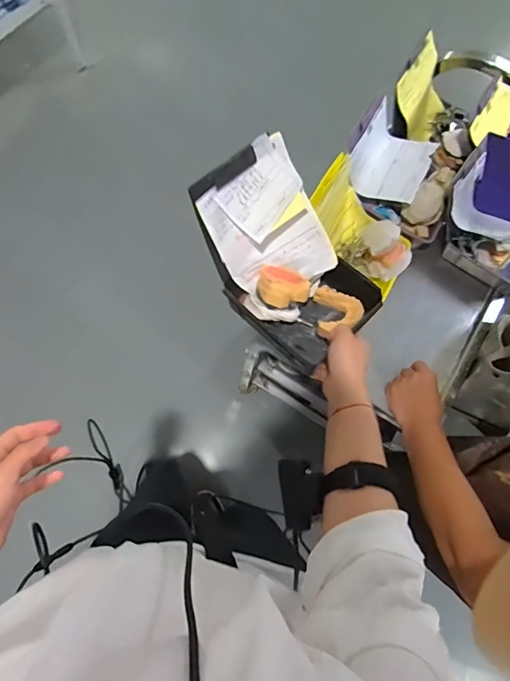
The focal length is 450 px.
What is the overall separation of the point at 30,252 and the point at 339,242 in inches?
53.75

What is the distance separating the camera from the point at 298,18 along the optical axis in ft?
5.527

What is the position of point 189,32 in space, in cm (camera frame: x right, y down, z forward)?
(-24.9, -117.2, 170.4)

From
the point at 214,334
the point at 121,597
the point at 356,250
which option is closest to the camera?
the point at 121,597

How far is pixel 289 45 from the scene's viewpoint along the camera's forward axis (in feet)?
5.608

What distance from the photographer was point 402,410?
2.193ft

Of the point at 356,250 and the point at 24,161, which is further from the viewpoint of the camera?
the point at 24,161

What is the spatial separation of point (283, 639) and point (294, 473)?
201 millimetres

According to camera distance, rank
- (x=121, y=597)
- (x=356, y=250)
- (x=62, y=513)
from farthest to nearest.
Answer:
(x=62, y=513) > (x=356, y=250) > (x=121, y=597)

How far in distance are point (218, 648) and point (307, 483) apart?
0.698 feet

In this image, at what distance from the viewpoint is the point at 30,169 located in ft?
5.736

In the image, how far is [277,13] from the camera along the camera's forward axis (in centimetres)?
168.8

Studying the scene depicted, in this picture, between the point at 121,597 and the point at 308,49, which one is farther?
the point at 308,49

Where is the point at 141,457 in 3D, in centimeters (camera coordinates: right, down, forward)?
(-35.4, 36.4, 139.6)

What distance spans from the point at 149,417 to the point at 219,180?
104.4cm

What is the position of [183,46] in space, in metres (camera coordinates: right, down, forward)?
(-0.276, -1.129, 1.717)

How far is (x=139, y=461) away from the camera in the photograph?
1.390 metres

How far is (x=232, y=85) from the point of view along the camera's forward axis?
172.6cm

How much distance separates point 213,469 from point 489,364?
94.5 centimetres

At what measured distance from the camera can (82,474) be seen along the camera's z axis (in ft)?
3.885

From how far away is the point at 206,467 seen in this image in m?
1.412

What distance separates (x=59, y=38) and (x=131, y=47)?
262mm

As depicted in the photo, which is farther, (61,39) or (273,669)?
(61,39)
